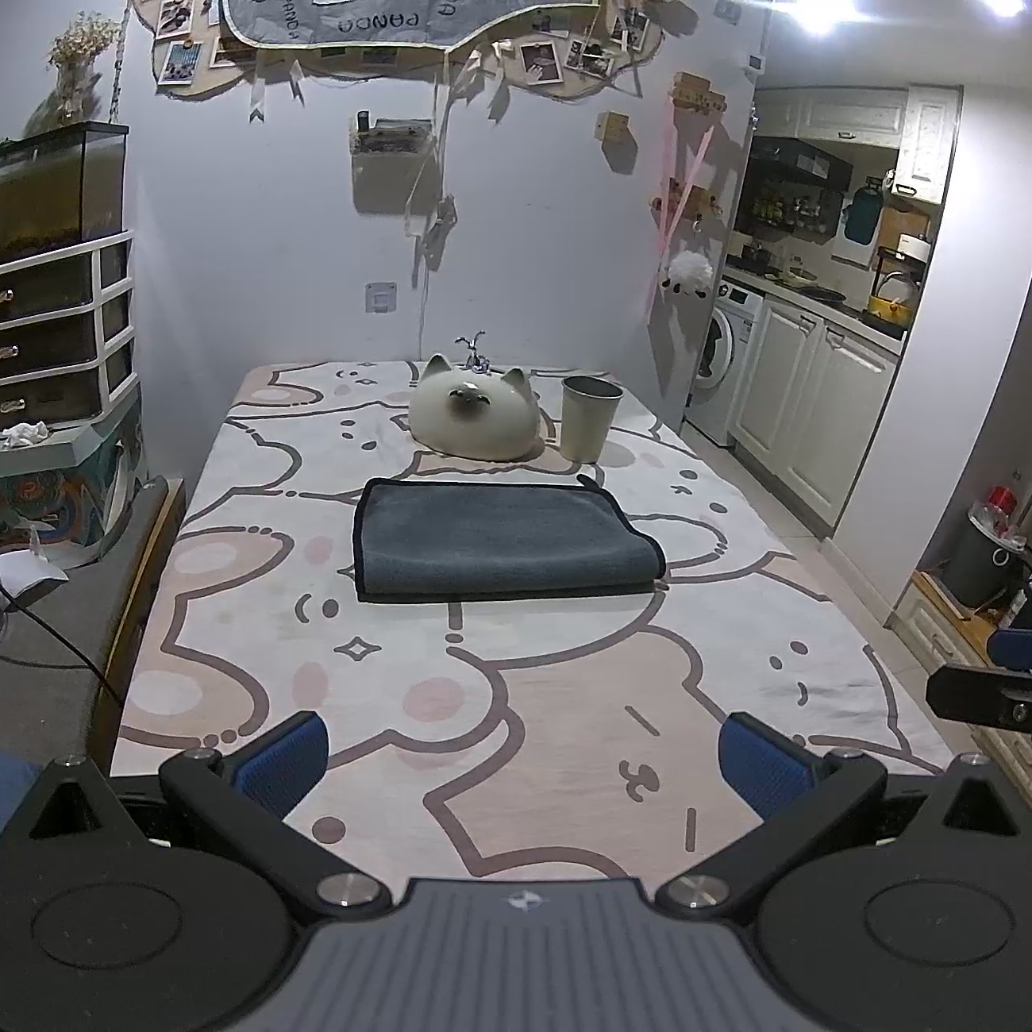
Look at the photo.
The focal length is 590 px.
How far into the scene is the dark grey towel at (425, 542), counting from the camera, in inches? Roughly 22.4 inches.
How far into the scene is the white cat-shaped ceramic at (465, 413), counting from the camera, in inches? Roughly 28.6 inches.
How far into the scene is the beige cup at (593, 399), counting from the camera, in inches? Roughly 28.8 inches.
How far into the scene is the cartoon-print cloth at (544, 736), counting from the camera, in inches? Roughly 16.8 inches.
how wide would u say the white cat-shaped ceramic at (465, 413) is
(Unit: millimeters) Looks like 110 millimeters.
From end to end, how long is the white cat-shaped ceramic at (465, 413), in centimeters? Around 17.1 centimeters long.
